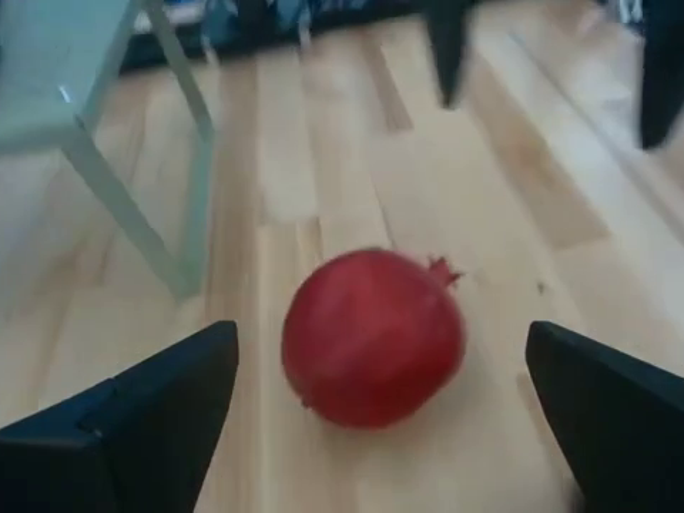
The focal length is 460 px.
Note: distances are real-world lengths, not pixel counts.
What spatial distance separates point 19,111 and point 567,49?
1.436 ft

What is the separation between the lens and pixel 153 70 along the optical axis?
1.732ft

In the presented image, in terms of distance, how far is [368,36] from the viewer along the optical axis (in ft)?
1.657

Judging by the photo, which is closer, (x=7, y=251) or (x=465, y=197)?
(x=465, y=197)

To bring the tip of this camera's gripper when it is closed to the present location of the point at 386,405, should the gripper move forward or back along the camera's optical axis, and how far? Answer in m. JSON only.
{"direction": "forward", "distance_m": 0.076}

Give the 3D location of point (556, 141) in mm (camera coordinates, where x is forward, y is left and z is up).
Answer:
(343, -161, 86)

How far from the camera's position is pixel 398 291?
0.614 feet

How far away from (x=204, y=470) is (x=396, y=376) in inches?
4.11

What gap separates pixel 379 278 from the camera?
0.190 meters

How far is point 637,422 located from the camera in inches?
2.81

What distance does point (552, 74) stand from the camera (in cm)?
40.3

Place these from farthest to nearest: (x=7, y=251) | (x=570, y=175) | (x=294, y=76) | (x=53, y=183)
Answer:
(x=294, y=76) → (x=53, y=183) → (x=7, y=251) → (x=570, y=175)

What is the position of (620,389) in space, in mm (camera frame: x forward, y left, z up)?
(75, -46, -22)

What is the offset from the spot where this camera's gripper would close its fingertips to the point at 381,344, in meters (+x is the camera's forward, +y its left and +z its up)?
(0.069, -0.003, -0.014)

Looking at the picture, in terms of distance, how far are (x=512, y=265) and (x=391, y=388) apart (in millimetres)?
133

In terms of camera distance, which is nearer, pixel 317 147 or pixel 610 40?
pixel 317 147

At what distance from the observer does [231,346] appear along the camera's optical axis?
3.88 inches

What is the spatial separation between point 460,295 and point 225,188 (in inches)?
7.99

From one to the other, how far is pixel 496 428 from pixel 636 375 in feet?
0.506

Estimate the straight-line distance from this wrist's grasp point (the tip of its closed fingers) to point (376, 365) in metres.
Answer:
0.072

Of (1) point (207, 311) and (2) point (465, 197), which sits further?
(2) point (465, 197)

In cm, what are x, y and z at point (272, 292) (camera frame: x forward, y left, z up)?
(29.0, 4.3, -2.3)

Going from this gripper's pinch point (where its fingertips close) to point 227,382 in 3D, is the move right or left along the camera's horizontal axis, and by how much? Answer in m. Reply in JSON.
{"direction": "left", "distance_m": 0.036}

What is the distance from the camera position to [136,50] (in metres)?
0.534

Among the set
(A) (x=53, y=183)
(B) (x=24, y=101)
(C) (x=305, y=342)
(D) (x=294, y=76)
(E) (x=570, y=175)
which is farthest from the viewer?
(D) (x=294, y=76)

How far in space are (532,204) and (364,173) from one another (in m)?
0.123

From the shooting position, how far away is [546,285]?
262 mm
